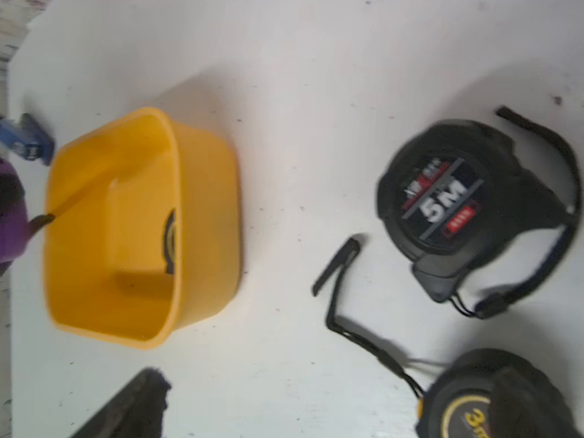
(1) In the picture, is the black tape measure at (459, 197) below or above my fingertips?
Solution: above
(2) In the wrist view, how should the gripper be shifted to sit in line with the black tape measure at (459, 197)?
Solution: 6.1 cm right; 0.6 cm up
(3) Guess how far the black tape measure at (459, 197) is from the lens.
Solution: approximately 16.6 cm
